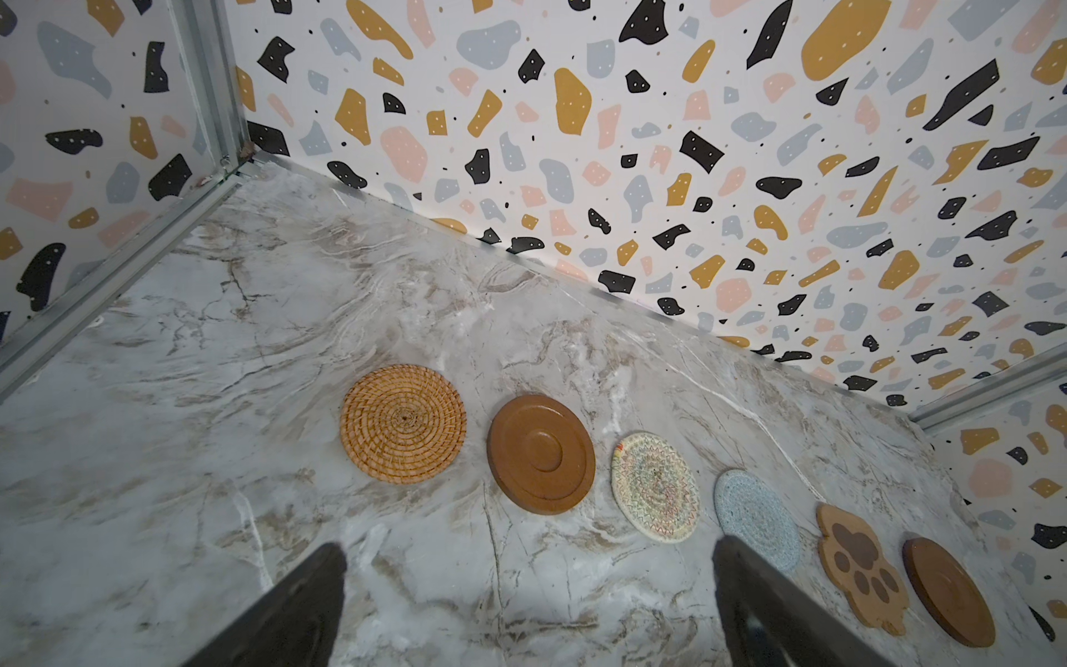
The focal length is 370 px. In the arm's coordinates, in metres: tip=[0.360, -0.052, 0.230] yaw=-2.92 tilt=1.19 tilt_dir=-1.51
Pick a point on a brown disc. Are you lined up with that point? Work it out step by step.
Brown disc: at (542, 459)
Where the gripper would land, going straight down: (405, 645)
Offset right in the picture ≈ 0.101 m
Offset up in the picture ≈ 0.134 m
Picture right, in the arm's axes = (cos(yaw), sin(yaw)) = (cos(-2.92), sin(-2.92)) = (-0.976, -0.220)
Picture up, in the arm's axes = (-sin(yaw), cos(yaw)) = (0.220, -0.976)
Move = offset right × picture right + offset up × picture up = 0.101 × (-0.976, -0.220) + 0.134 × (0.220, -0.976) = (-0.069, -0.153) m
New position = tip + move = (0.360, -0.052) + (-0.069, -0.153) = (0.291, -0.205) m
Distance to move = √((-0.069)² + (-0.153)²) = 0.168 m
Lined up (within 0.02 m)? 0.168 ≥ 0.02, so no
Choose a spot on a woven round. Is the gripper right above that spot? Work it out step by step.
Woven round: at (402, 411)
Where the gripper would land, going straight down: (405, 645)
Offset right in the picture ≈ -0.034 m
Offset up in the picture ≈ 0.157 m
Picture right, in the arm's axes = (cos(yaw), sin(yaw)) = (cos(-2.92), sin(-2.92)) = (-0.976, -0.220)
Picture up, in the arm's axes = (-sin(yaw), cos(yaw)) = (0.220, -0.976)
Move = offset right × picture right + offset up × picture up = -0.034 × (-0.976, -0.220) + 0.157 × (0.220, -0.976) = (0.068, -0.146) m
New position = tip + move = (0.360, -0.052) + (0.068, -0.146) = (0.428, -0.198) m
Distance to move = √(0.068² + (-0.146)²) = 0.161 m
Lined up (within 0.02 m)? 0.161 ≥ 0.02, so no
